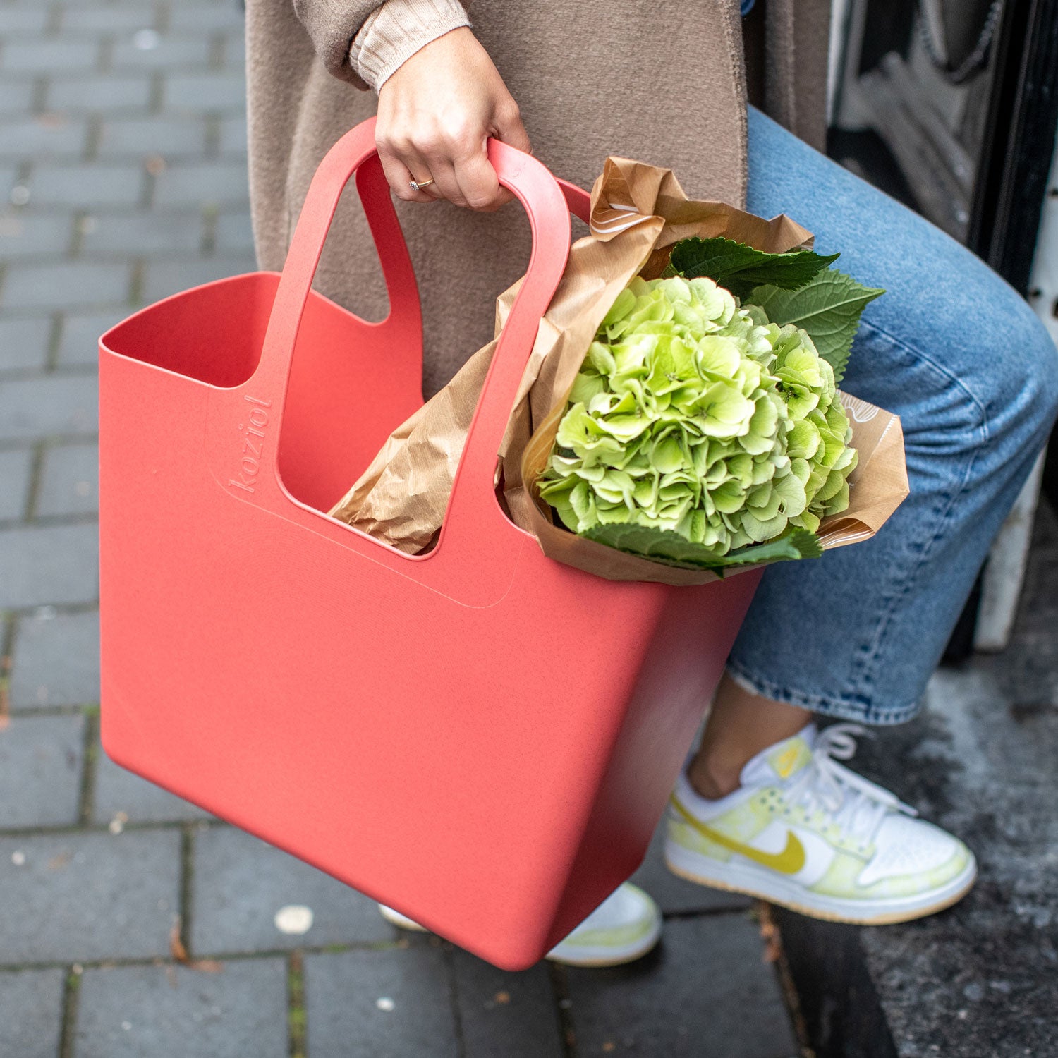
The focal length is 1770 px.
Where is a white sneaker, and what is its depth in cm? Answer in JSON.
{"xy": [817, 838], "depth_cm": 168.5}
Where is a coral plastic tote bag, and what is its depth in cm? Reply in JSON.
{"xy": [372, 642], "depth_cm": 125.3}
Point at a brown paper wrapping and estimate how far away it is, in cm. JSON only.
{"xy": [550, 378], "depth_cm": 114.8}
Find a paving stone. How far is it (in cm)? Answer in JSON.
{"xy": [268, 890], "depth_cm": 181.0}
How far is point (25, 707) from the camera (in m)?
1.999
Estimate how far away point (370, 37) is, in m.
1.202
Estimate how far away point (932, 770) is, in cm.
185.1
